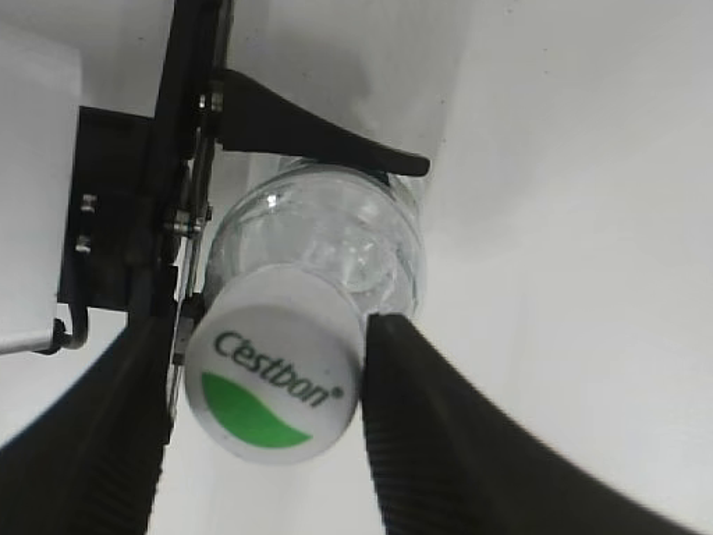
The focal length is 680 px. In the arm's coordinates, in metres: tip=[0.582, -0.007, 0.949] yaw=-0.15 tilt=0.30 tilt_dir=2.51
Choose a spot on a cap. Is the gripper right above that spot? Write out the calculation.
Cap: pixel (272, 383)
Where the gripper would land: (265, 366)
Error right in the picture ~ 0.003 m
Error up in the picture ~ 0.001 m
Picture right, in the arm's axes = (cos(yaw), sin(yaw)) = (cos(-0.15), sin(-0.15)) = (0.989, -0.149)
Picture up, in the arm's axes = (-sin(yaw), cos(yaw)) = (0.149, 0.989)
Move = error right * picture right + error up * picture up = 0.003 * (0.989, -0.149) + 0.001 * (0.149, 0.989) = (0.003, 0.001) m
Target = tip + move = (0.582, -0.007) + (0.003, 0.001) = (0.585, -0.006) m
Length of the move = sqrt(0.003**2 + 0.001**2) = 0.003 m
Lined up (within 0.02 m)? 0.003 < 0.02, so yes
